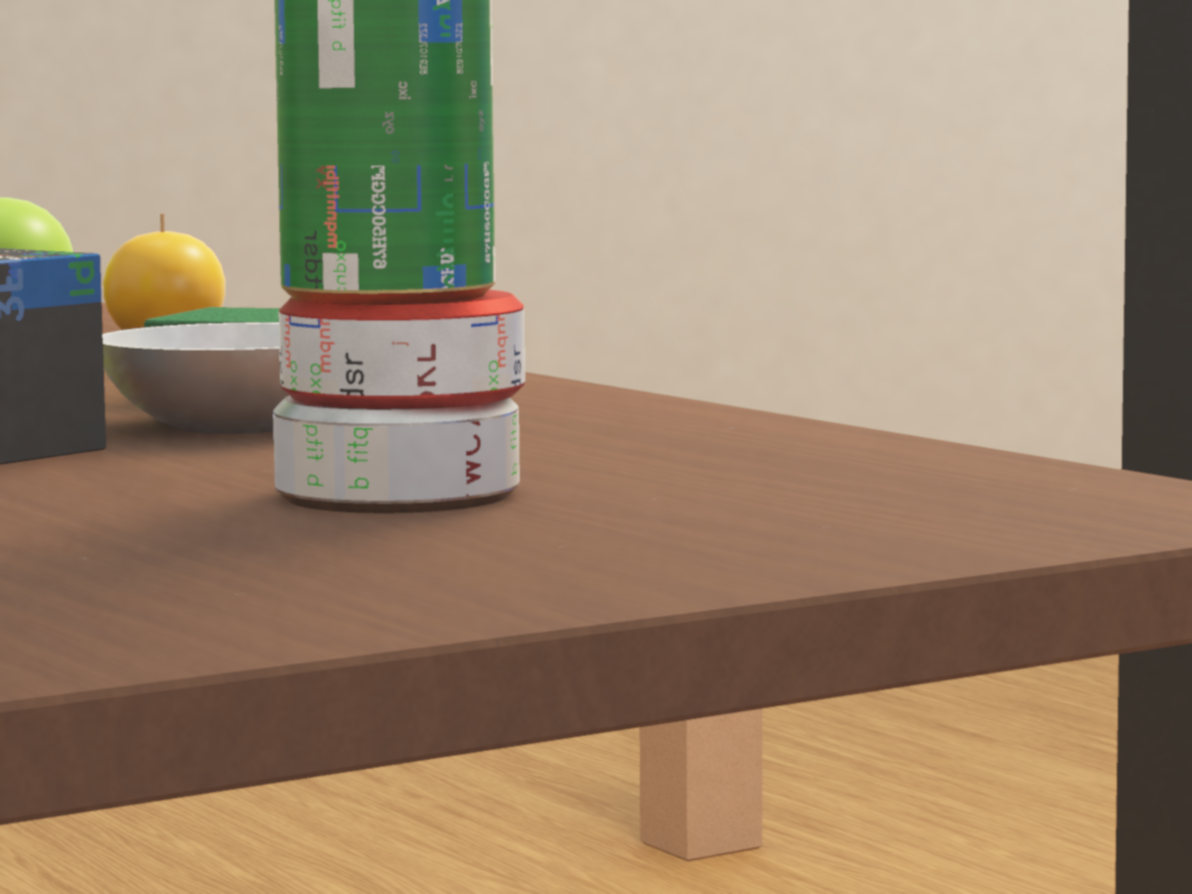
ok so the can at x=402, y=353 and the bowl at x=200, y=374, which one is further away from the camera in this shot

the bowl

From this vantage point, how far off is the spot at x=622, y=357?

4.82 metres

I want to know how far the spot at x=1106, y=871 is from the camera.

3.22 metres

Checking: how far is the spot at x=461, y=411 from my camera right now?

0.99 metres

